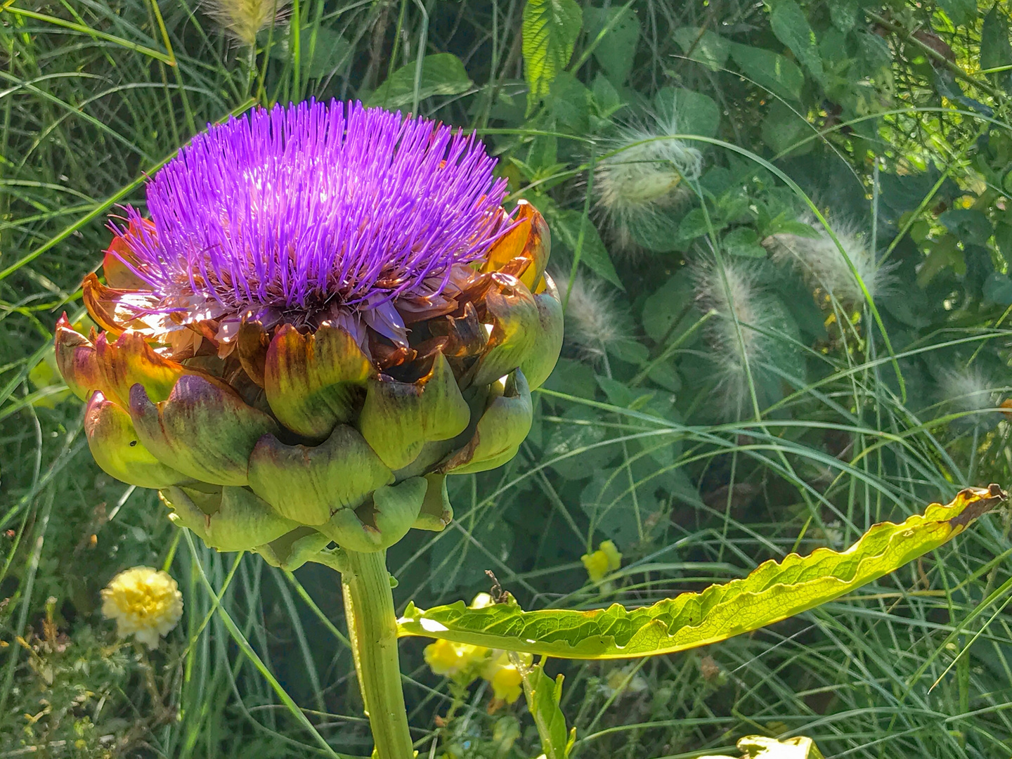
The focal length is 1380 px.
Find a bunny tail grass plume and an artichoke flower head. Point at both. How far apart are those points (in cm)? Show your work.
Bunny tail grass plume: pixel (729, 334), depth ≈ 55.6 cm
Artichoke flower head: pixel (315, 328), depth ≈ 36.6 cm
Offset across the image ≈ 14.1 cm
Depth offset = 55.6 - 36.6 = 19.0 cm
Total distance = sqrt(offset across the image^2 + depth offset^2) = sqrt(14.1^2 + 19.0^2) = 23.7 cm
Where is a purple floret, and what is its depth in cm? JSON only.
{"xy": [319, 211], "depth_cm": 37.4}
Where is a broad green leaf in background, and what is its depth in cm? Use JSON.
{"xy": [428, 85], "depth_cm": 56.2}
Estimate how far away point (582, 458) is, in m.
0.567
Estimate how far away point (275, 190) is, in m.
0.378
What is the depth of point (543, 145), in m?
0.547
